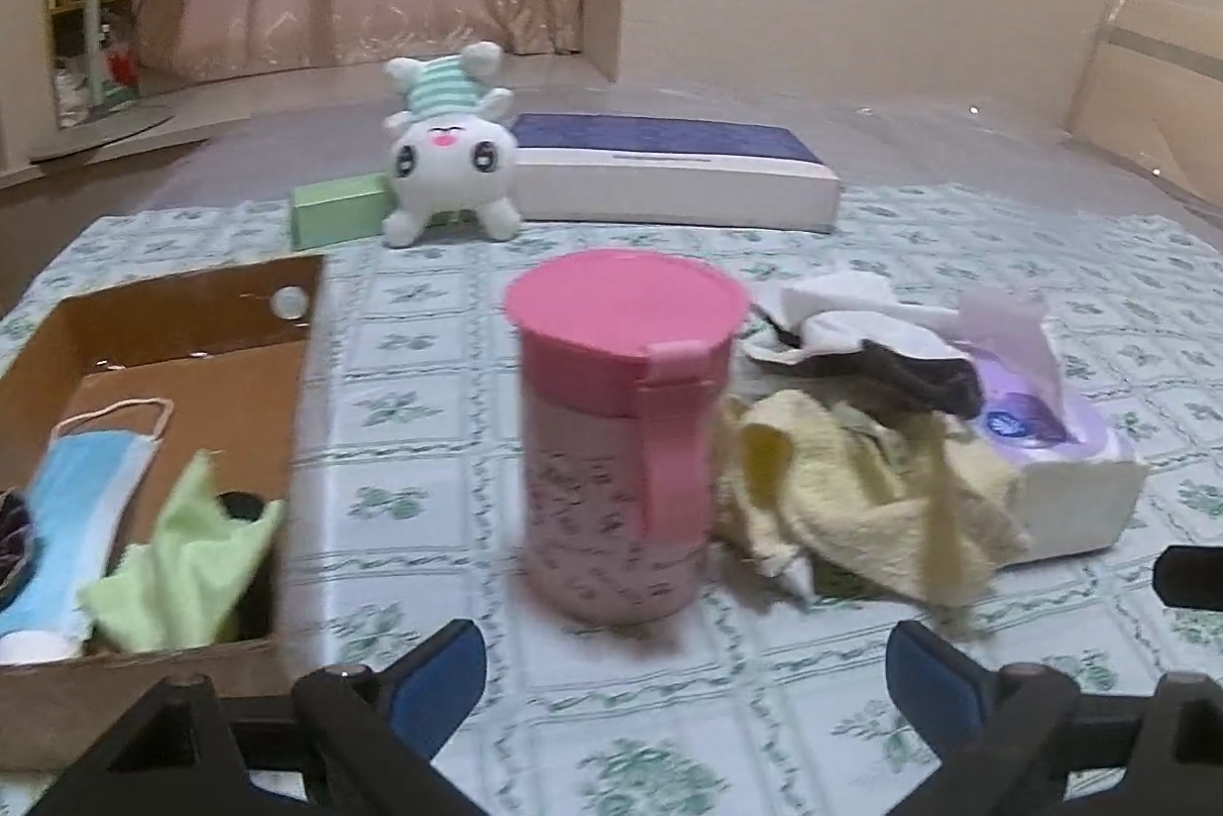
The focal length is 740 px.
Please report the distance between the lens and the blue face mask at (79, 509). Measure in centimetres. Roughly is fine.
28 cm.
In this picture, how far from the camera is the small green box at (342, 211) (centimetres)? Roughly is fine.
62 cm.
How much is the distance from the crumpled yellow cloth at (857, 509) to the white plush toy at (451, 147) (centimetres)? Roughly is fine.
49 cm.
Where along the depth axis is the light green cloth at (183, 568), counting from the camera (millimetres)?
245 mm.
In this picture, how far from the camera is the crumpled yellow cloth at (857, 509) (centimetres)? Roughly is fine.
32 cm.
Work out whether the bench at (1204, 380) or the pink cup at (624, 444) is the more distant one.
The bench.
